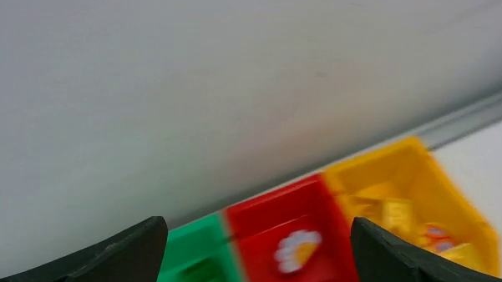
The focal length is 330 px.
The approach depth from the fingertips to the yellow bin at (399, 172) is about 19.7 cm.
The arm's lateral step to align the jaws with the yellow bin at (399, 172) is 17.3 cm to the right.
